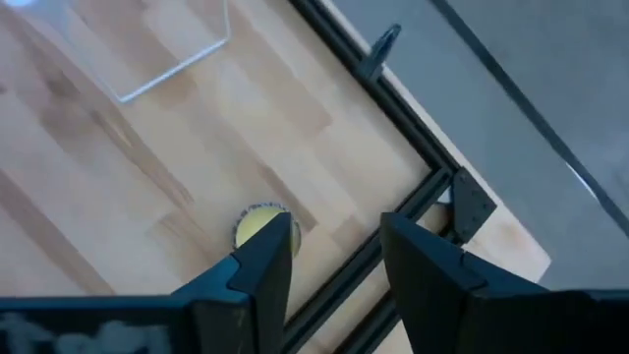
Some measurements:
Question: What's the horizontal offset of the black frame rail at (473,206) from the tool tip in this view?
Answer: Right: 0.161 m

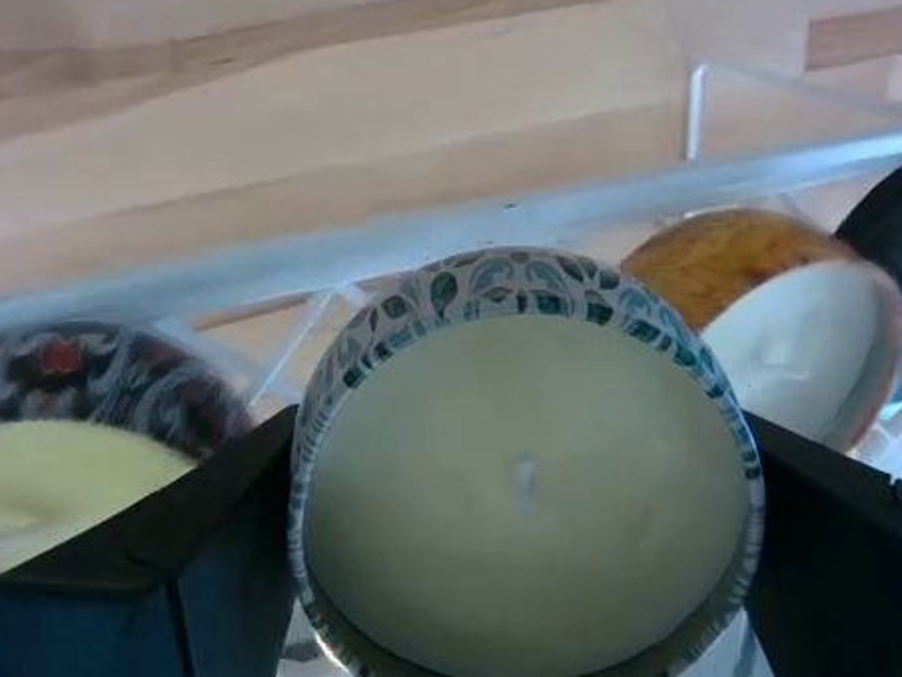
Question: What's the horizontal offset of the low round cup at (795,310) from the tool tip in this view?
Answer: Right: 0.056 m

